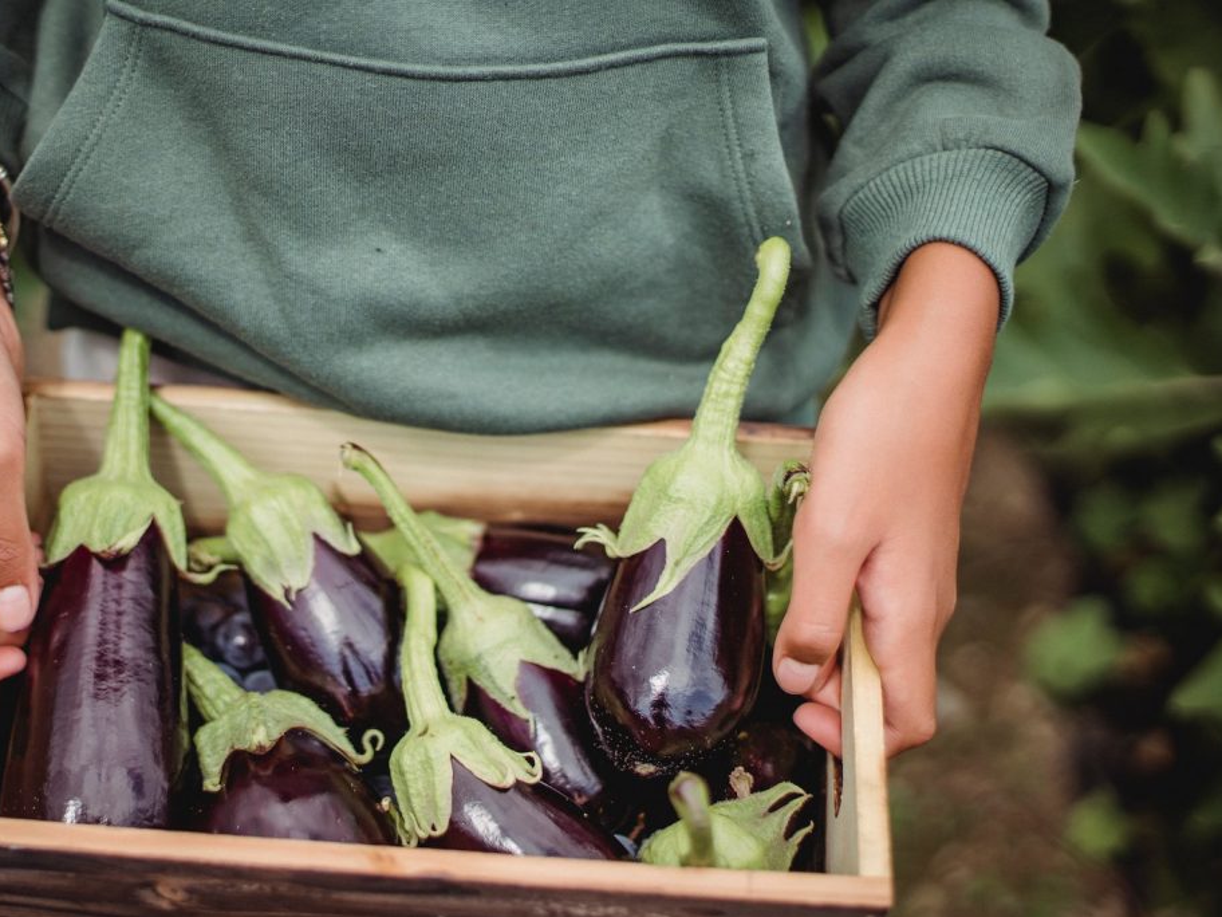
The breadth of the ribbed cuff at pixel (942,216) is about 0.09 meters.
The width of the purple eggplant at pixel (688,577) is 0.07 meters.
The estimated depth of the purple eggplant at pixel (688,577) from the camera is 0.74 meters.
The longest measurement of the purple eggplant at pixel (688,577) is around 0.21 meters.
